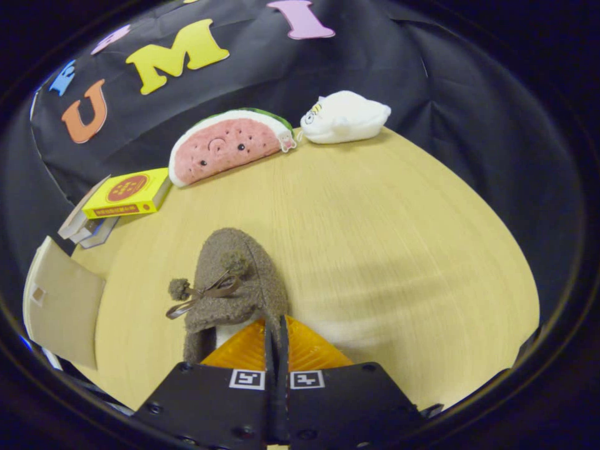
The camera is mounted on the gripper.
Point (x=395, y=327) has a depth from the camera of 13.5 centimeters.
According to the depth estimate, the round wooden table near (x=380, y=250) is 19.5 centimeters from the camera.
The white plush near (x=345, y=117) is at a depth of 32.4 centimeters.
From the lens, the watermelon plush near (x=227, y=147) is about 36.5 centimeters away.
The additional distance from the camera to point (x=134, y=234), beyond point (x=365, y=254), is 15.1 centimeters.
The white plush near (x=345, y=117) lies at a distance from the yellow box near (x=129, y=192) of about 54.5 centimeters.
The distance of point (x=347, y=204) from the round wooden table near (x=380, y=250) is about 8.9 centimeters.
